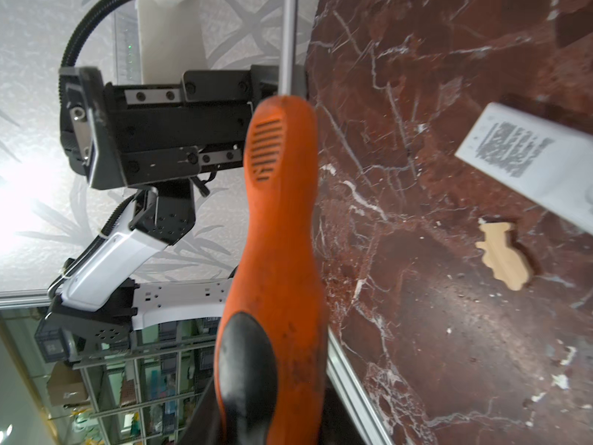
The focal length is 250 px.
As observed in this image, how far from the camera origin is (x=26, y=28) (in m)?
0.41

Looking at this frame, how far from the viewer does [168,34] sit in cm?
16.5

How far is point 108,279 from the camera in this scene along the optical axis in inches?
11.57

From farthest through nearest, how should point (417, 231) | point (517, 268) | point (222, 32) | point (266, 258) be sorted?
point (222, 32), point (417, 231), point (517, 268), point (266, 258)

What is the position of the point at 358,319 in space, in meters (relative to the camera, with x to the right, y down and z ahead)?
(0.095, 0.146, 0.416)

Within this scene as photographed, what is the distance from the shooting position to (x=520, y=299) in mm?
239

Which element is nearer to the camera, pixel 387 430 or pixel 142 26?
pixel 142 26

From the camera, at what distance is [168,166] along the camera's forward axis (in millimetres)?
167

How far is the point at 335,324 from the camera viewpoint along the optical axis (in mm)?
468

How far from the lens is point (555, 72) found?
22.7 centimetres

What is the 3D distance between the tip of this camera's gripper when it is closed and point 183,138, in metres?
0.16

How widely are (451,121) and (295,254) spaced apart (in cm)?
30.5

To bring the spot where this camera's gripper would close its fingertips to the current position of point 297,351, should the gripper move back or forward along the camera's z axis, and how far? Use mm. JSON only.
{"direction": "back", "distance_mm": 34}

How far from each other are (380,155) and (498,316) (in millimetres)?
222

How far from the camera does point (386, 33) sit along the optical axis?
1.232ft

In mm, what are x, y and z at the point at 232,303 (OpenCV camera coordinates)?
(-17, 19, 62)

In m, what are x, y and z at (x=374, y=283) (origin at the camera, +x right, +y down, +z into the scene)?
(0.112, 0.085, 0.387)

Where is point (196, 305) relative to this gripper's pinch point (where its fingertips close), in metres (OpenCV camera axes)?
(-0.169, 0.089, 0.340)

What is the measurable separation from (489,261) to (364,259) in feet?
0.56

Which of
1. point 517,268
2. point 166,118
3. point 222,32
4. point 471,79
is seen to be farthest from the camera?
point 222,32

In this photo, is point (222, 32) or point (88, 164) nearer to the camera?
point (88, 164)

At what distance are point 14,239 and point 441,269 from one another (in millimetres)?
928

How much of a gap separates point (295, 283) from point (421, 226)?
300 mm

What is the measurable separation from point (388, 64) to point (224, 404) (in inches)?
16.61

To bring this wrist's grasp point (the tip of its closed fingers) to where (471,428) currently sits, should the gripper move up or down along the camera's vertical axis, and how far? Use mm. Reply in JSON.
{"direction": "down", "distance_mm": 140}

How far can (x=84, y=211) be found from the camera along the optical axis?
1.979 feet

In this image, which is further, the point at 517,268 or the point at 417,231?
the point at 417,231
